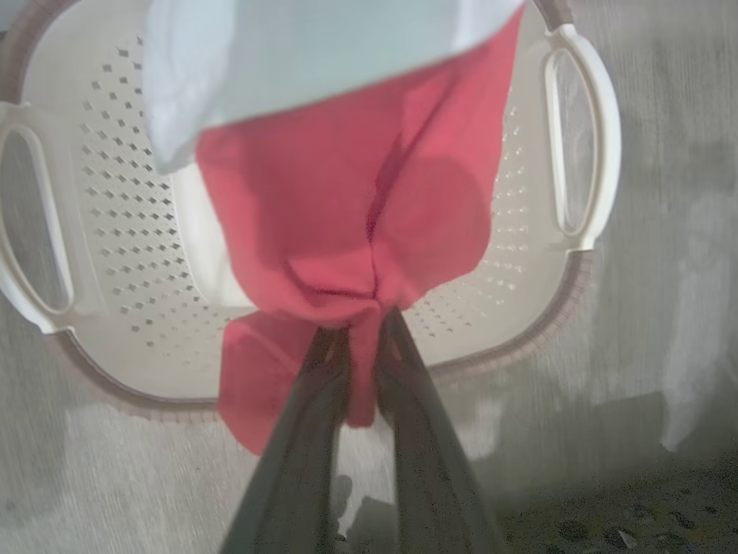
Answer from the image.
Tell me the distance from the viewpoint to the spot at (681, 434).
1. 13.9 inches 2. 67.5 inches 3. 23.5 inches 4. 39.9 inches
1
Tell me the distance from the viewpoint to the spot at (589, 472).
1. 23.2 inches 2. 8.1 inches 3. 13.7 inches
3
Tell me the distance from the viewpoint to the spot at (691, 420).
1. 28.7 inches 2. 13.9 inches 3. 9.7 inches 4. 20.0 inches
2
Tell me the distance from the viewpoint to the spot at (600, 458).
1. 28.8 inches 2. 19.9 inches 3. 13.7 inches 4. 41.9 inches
3
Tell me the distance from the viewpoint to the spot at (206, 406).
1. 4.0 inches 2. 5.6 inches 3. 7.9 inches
3
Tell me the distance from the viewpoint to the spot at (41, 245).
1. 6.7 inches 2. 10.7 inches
2
